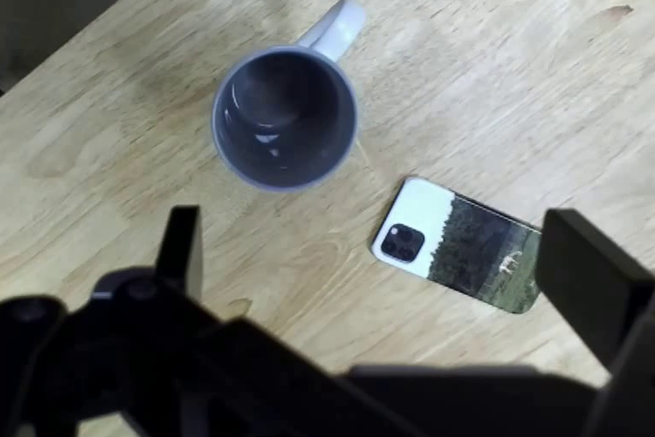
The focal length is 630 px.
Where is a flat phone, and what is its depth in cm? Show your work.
Pixel: (463, 245)
Edges: (447, 287), (482, 203)
Apparent span = sqrt((482 - 447)^2 + (287 - 203)^2) = 91 px
Real span ≈ 7.5 cm
Distance from the camera = focal length * real span / apparent span = 630 * 7.5 / 91 = 51.9 cm
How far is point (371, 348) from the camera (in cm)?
54.2
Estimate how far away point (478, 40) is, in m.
0.477
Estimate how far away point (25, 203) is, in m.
0.494
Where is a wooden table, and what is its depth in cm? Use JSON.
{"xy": [528, 100], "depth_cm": 49.1}
